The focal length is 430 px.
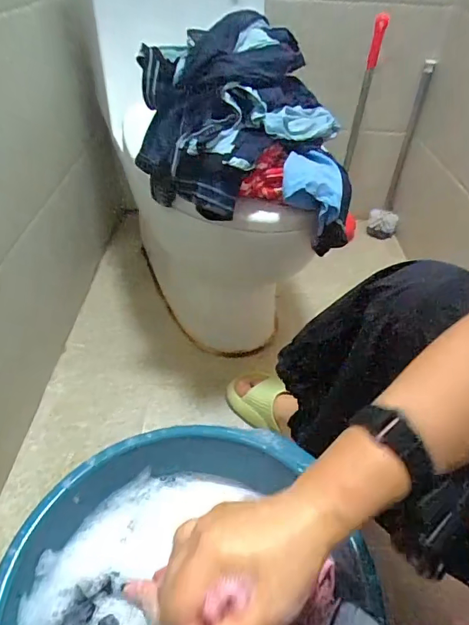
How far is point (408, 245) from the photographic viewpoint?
1314mm

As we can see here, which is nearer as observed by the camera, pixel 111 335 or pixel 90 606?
pixel 90 606

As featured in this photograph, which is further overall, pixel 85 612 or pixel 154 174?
pixel 154 174

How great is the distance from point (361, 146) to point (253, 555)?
115.0 cm

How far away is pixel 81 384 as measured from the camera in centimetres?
87.2

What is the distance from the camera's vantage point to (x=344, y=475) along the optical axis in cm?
29.6

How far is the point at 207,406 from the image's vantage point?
857 mm

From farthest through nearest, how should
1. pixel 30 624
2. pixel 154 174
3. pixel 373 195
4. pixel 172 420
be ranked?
pixel 373 195 > pixel 172 420 > pixel 154 174 > pixel 30 624

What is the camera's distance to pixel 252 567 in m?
0.255

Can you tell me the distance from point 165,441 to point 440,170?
3.388ft

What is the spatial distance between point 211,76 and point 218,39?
0.155ft

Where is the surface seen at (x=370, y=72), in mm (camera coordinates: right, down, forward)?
(330, -585, 1052)

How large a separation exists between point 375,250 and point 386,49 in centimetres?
52.7

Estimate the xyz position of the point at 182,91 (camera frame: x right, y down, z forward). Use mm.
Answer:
(-69, -293, 574)

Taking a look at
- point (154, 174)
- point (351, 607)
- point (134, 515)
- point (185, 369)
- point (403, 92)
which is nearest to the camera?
point (351, 607)

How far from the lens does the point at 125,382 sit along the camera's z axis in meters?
0.897

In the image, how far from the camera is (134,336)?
1.001 meters

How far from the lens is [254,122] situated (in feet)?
1.846

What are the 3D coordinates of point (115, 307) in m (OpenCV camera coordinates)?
(-0.285, -0.011, 1.036)

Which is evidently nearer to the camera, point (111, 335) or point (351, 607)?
point (351, 607)

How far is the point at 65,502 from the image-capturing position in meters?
0.487

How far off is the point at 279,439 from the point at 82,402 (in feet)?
1.552

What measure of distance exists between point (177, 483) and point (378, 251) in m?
0.987
